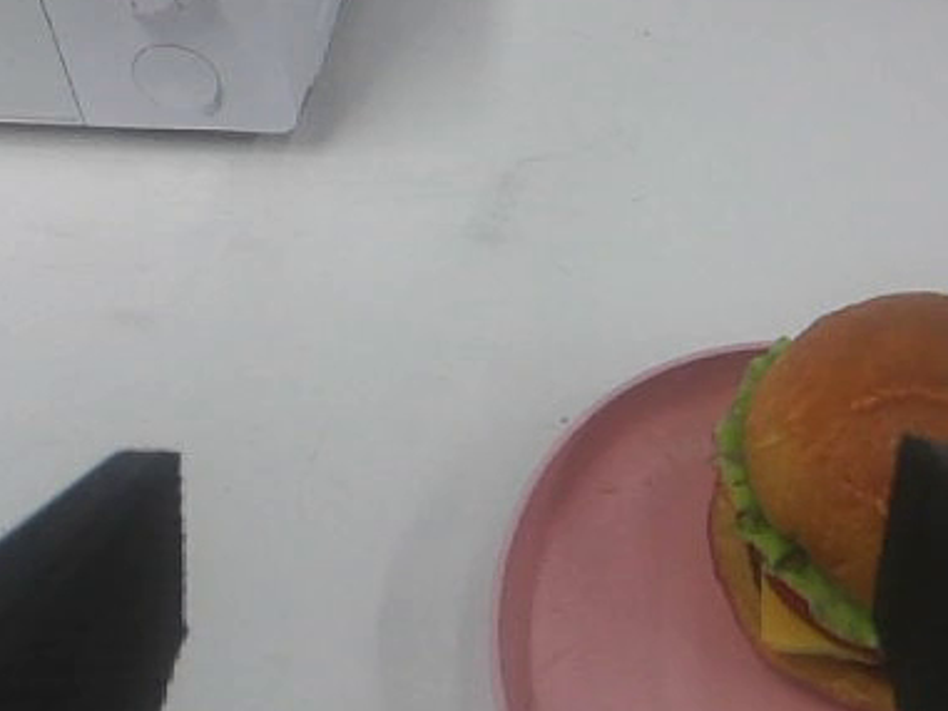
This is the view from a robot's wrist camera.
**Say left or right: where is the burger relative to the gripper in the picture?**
Right

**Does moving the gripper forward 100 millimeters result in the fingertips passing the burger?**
No

